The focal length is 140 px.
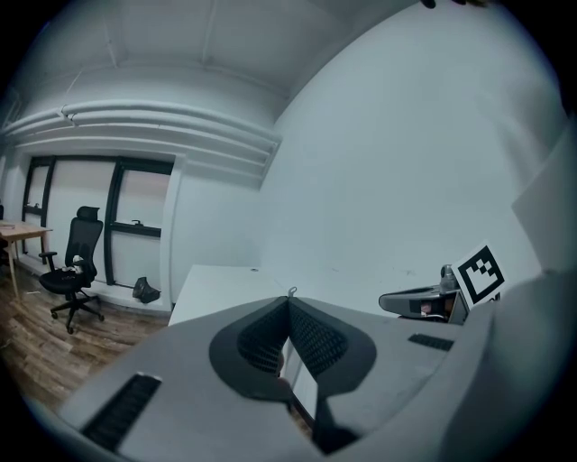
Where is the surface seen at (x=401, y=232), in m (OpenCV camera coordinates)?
(0.328, 0.005, 0.328)

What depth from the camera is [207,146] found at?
1.323 metres

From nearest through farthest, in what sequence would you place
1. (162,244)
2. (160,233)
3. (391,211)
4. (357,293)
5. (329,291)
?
(391,211)
(357,293)
(329,291)
(162,244)
(160,233)

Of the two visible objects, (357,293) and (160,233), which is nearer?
(357,293)

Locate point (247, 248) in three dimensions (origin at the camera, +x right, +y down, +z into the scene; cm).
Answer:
(-50.3, 22.3, 165.9)

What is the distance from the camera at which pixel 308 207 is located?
2.438 feet

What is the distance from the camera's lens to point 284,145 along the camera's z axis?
1.191 metres

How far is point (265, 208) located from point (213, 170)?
0.803 m

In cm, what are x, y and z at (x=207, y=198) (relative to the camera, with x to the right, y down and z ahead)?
(-90.9, -36.2, 140.5)

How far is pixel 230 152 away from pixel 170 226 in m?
1.094

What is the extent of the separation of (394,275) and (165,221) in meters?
1.839

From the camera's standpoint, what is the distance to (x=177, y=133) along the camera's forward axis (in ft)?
3.509

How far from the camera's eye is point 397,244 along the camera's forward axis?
33.6cm

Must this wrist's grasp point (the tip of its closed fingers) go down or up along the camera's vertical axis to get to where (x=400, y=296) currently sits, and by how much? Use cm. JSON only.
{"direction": "down", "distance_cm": 4.8}

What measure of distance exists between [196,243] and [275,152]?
133.9 centimetres

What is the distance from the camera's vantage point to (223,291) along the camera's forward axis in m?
0.679

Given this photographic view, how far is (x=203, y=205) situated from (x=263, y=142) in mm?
964

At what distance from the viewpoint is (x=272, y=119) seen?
62.16 inches

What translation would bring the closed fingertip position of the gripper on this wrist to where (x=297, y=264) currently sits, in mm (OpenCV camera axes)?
(45, 142, 657)

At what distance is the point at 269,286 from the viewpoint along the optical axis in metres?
0.864

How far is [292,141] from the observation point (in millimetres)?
1044

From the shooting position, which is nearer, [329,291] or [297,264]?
[329,291]

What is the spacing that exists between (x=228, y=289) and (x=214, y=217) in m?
1.007

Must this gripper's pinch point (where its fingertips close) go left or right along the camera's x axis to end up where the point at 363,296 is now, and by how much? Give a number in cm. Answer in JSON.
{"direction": "right", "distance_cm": 24.8}

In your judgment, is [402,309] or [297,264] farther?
[297,264]

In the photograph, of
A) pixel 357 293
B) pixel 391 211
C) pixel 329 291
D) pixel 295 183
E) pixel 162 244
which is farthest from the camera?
pixel 162 244

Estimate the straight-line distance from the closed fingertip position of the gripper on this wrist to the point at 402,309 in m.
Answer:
0.177
